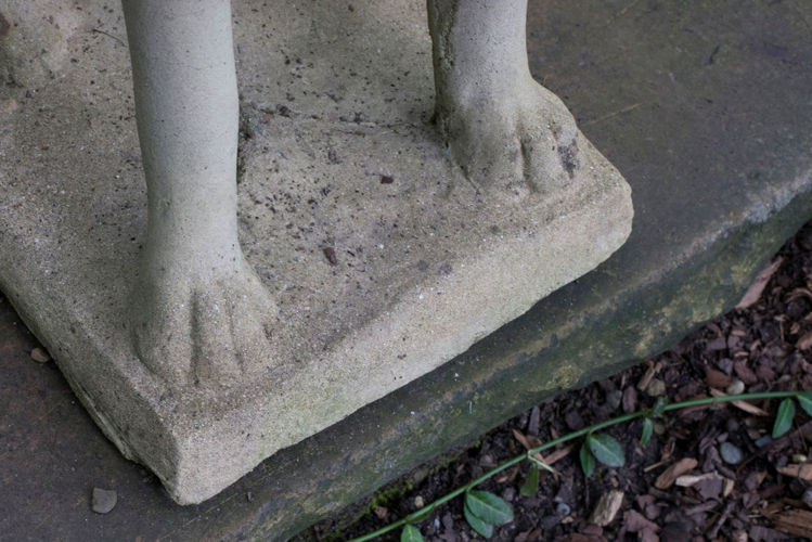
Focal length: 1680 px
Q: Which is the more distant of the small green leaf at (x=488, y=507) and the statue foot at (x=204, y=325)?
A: The small green leaf
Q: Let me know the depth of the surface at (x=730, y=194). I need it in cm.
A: About 106.9 centimeters
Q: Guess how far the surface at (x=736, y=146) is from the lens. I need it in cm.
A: About 109.4 centimeters
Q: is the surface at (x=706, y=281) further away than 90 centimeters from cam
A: Yes
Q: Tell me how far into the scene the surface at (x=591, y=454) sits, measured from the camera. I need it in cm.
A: About 108.6 centimeters
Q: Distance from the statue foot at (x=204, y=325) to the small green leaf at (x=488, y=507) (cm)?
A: About 26.9 centimeters
